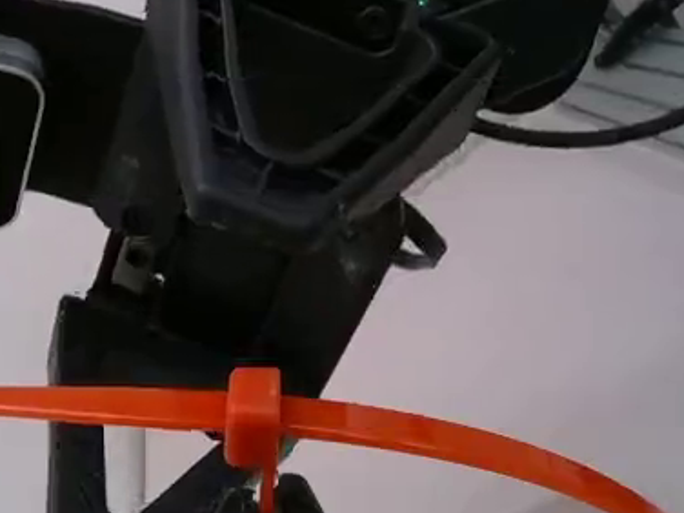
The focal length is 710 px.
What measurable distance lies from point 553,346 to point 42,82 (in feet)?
1.753

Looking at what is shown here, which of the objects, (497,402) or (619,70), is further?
(619,70)

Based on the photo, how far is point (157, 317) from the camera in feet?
0.587

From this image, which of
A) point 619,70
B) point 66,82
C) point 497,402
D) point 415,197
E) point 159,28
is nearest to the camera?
point 159,28

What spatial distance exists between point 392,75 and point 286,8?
0.024 m

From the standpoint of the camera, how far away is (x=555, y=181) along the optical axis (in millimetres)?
788

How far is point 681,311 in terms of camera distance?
0.565m

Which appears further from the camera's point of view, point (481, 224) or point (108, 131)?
point (481, 224)

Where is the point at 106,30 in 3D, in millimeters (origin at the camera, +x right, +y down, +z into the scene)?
(-55, -53, 162)

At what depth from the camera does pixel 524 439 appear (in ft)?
1.845

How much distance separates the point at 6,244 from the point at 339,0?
0.819 metres

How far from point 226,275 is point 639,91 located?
68.1 cm

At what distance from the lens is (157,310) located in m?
0.180

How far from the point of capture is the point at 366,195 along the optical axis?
101mm

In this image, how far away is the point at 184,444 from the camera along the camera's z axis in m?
0.858

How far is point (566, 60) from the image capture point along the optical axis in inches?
9.34

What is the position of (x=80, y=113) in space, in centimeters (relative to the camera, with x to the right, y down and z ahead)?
(-6.3, -3.5, 16.7)

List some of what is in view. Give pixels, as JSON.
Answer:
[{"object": "red cable tie", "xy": [253, 417]}]
